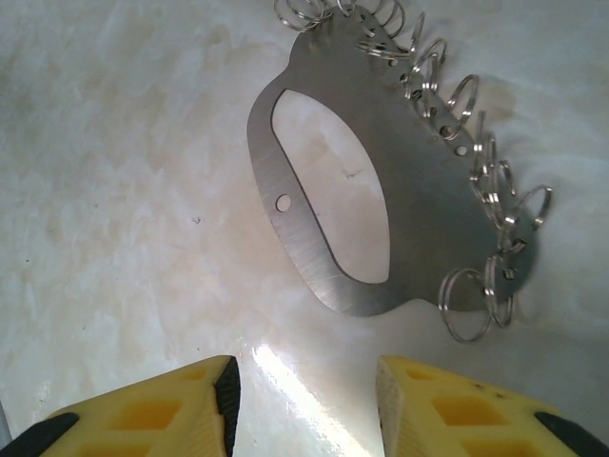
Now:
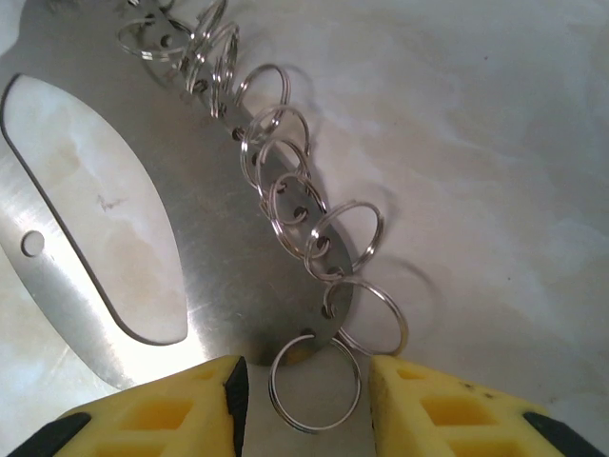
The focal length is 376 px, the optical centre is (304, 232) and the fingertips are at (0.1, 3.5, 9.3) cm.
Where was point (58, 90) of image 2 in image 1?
[312, 100]
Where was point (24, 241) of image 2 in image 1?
[277, 201]
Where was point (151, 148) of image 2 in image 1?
[374, 140]
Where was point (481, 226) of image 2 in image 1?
out of view
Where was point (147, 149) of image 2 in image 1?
[371, 141]
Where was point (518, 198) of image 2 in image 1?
out of view
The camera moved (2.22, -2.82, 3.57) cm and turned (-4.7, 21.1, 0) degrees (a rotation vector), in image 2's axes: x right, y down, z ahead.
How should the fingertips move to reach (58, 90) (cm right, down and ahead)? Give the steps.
Match in image 1: (312, 100)
Lens distortion: small
With the camera's turn undone = (312, 100) rotated by (4.7, -21.1, 0) degrees = (166, 54)
Shift in x = 166 - 58 = 108 px
Pixels from centre = 166 - 304 = -138 px
Depth = (focal length · move right - pixels from centre · move ahead) / shift = (376 · 2.22 - (-138) · 3.57) / 108 = (834.72 - (-492.66)) / 108 = 1327.38 / 108 = 12.3 cm
Right of the camera ≈ -8.2 cm
Down from the camera ≈ -4.7 cm
From the fingertips = (right, down, depth) - fingertips = (-8.2, -4.7, 12.3) - (0.1, 3.5, 9.3) = (-8.3, -8.2, 3.0) cm
Would closing now pinch that exact spot? no
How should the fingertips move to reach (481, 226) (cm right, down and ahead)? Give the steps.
Match in image 1: out of view, so can't triangulate
Depth by eye ≈ 9.8 cm
Right of the camera = (x - centre x) · depth / focal length = (481 - 304) · 9.8 / 376 = 4.6 cm
Down from the camera = (y - centre y) · depth / focal length = (226 - 232) · 9.8 / 376 = -0.2 cm
From the fingertips = (right, down, depth) - fingertips = (4.6, -0.2, 9.8) - (0.1, 3.5, 9.3) = (4.5, -3.7, 0.5) cm
Would closing now pinch that exact spot? no
